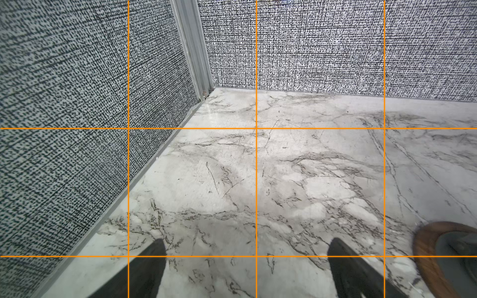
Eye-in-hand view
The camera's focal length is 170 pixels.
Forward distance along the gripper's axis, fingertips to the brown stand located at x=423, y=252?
For the fingertips to be even with the brown stand located at x=423, y=252, the arm must advance 4cm.
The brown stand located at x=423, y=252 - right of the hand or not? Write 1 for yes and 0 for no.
1
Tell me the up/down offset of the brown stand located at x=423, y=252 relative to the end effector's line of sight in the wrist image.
For the arm to point straight at the brown stand located at x=423, y=252, its up/down shift in the gripper's own frame is 6cm down.
